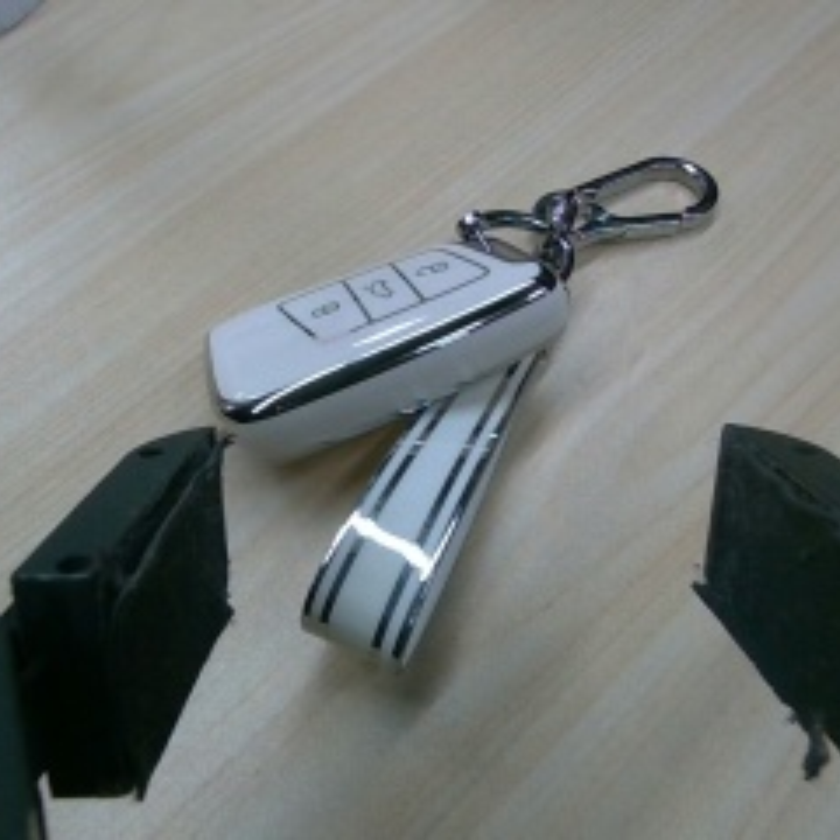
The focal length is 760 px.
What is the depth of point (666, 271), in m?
0.17
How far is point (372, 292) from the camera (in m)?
0.14
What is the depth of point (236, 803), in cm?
12.1
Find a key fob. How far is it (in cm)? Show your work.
Position in the image: (334, 358)
Opposite edges: (219, 401), (563, 282)
Size in pixels = sqrt((563 - 219)**2 + (401 - 282)**2) = 364 px
Physical size ~ 6.4 cm
Distance from the camera = focal length * physical size / size in pixels = 760 * 6.4 / 364 = 13.4 cm
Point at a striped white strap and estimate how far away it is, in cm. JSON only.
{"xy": [397, 547], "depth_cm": 11.9}
